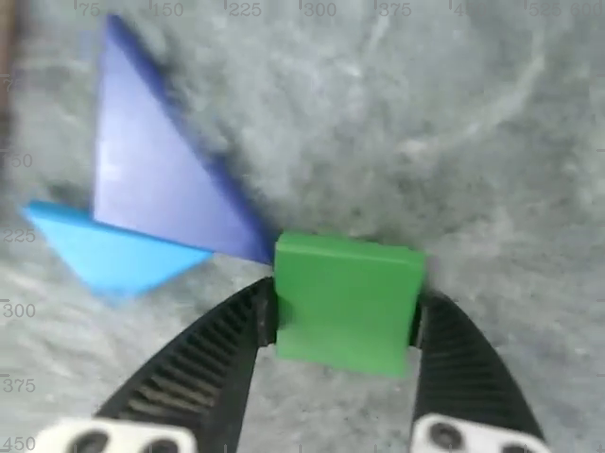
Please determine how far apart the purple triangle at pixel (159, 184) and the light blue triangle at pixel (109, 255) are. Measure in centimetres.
2.4
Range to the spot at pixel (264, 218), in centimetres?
11.4
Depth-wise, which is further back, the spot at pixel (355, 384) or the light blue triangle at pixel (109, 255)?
spot at pixel (355, 384)
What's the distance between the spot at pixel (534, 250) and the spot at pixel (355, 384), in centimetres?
6.6
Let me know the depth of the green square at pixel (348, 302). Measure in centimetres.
11.0
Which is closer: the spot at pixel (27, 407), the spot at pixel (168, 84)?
spot at pixel (168, 84)
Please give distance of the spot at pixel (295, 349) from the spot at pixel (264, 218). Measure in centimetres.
3.8
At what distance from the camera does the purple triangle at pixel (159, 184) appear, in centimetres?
10.4
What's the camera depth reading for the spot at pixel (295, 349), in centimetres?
12.1
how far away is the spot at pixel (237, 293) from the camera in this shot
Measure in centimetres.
11.0
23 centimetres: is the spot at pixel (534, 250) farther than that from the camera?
no
